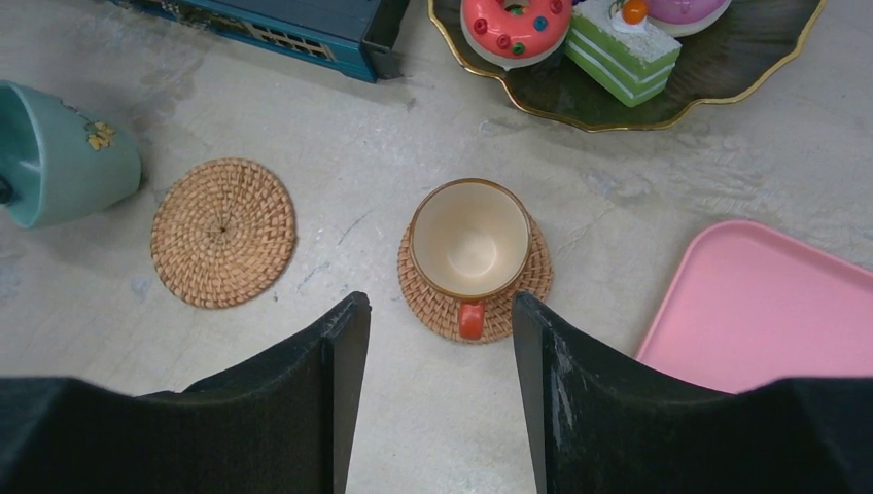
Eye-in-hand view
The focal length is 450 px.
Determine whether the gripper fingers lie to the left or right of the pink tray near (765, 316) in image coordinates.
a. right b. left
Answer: b
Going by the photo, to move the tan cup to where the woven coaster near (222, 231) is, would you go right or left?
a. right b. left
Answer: b
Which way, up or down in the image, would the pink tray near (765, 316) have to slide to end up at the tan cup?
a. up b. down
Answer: a
